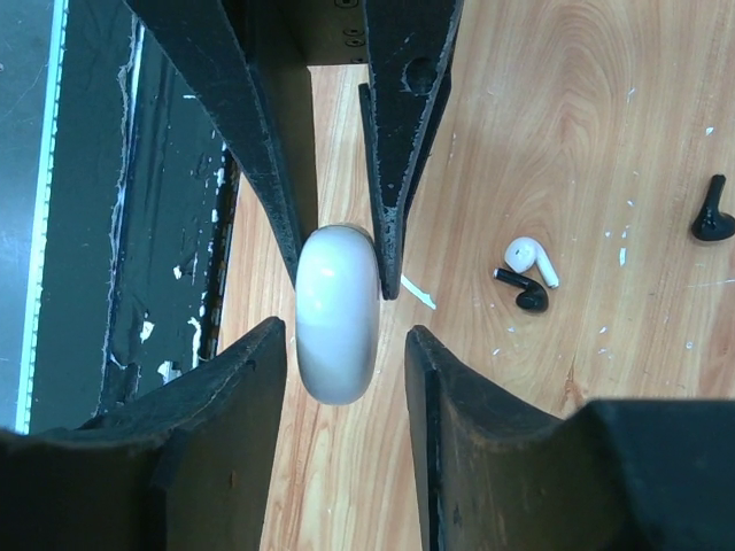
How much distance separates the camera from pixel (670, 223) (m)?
0.240 metres
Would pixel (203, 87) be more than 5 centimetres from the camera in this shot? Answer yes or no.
yes
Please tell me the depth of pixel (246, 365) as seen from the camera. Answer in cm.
10.6 centimetres
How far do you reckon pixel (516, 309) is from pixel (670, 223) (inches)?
3.3 inches
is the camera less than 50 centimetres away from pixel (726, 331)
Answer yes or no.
yes
